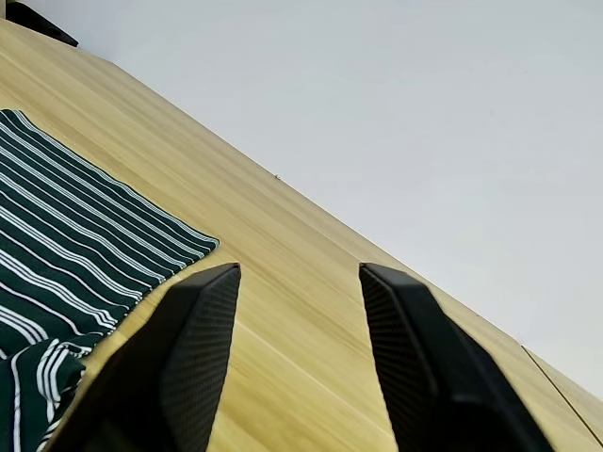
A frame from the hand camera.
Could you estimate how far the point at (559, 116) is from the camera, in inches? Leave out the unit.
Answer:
21.9
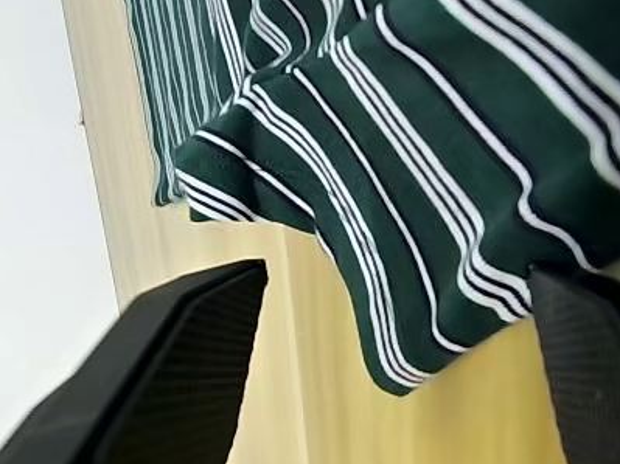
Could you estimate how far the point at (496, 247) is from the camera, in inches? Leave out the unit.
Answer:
3.8
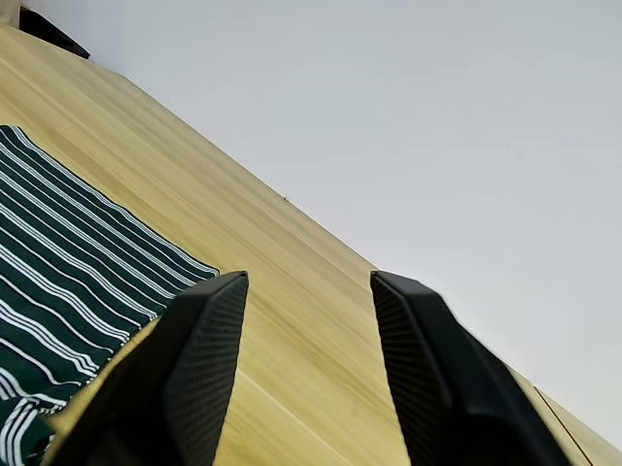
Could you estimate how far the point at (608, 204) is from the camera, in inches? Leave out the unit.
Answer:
22.5
